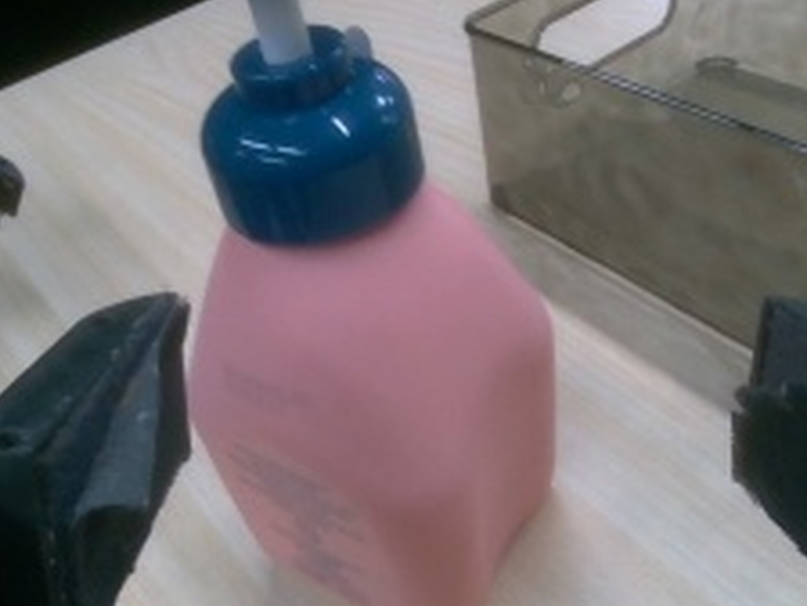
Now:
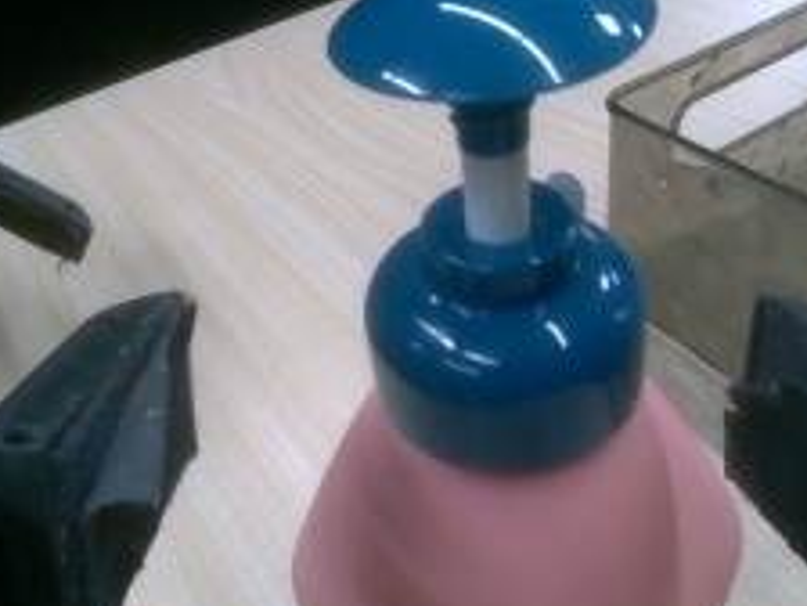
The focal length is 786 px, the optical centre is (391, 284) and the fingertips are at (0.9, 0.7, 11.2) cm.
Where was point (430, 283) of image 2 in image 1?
[246, 110]
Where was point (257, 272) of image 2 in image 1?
[180, 218]
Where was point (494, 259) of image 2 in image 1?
[286, 71]
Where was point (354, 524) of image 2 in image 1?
[221, 333]
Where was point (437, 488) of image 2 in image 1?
[273, 273]
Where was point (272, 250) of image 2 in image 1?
[193, 200]
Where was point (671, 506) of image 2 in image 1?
[456, 280]
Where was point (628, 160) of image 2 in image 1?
[493, 81]
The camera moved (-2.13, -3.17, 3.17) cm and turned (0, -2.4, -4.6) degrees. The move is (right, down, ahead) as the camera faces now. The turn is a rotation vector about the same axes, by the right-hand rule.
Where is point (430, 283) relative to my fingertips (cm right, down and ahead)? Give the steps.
Same point in image 1: (246, 110)
Lens distortion: small
Without the rotation = (246, 110) rotated by (0, 2.4, 4.6) degrees = (294, 101)
Shift in y = 101 - 283 = -182 px
Pixels from centre = 101 - 284 = -183 px
Depth = (focal length * move down - pixels from centre * move ahead) / shift = (786 * (-3.17) - (-183) * 3.17) / (-182) = (-2491.62 - (-580.11)) / (-182) = -1911.51 / (-182) = 10.5 cm
Right of the camera = (x - centre x) * depth / focal length = (430 - 391) * 10.5 / 786 = 0.5 cm
Down from the camera = (y - centre y) * depth / focal length = (283 - 284) * 10.5 / 786 = 0.0 cm
From the fingertips = (right, down, depth) - fingertips = (0.5, 0.0, 10.5) - (0.9, 0.7, 11.2) = (-0.4, -0.7, -0.7) cm
Between the fingers? yes
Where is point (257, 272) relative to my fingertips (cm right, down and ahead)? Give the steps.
Same point in image 1: (180, 218)
Lens distortion: small
Without the rotation = (180, 218) rotated by (0, 2.4, 4.6) degrees = (221, 203)
Shift in y = 203 - 272 = -69 px
Pixels from centre = 203 - 284 = -81 px
Depth = (focal length * move down - pixels from centre * move ahead) / shift = (786 * (-3.17) - (-81) * 3.17) / (-69) = (-2491.62 - (-256.77)) / (-69) = -2234.85 / (-69) = 32.4 cm
Right of the camera = (x - centre x) * depth / focal length = (257 - 391) * 32.4 / 786 = -5.5 cm
Down from the camera = (y - centre y) * depth / focal length = (272 - 284) * 32.4 / 786 = -0.5 cm
From the fingertips = (right, down, depth) - fingertips = (-5.5, -0.5, 32.4) - (0.9, 0.7, 11.2) = (-6.4, -1.2, 21.2) cm
Between the fingers? no
